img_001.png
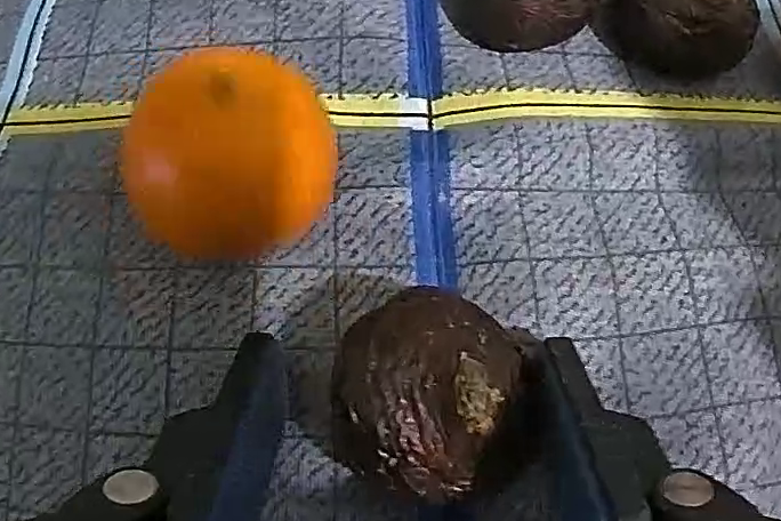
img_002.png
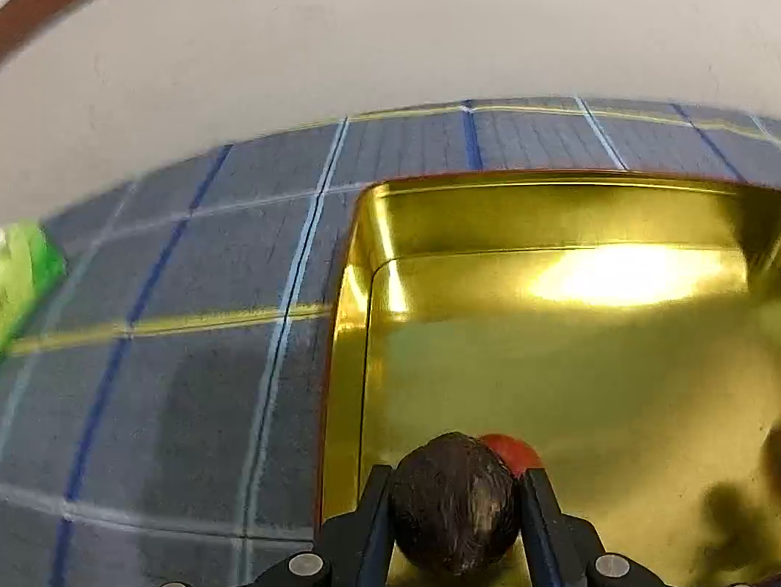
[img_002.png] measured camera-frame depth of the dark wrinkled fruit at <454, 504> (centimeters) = 10.0
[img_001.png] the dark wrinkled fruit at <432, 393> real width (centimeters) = 3.2
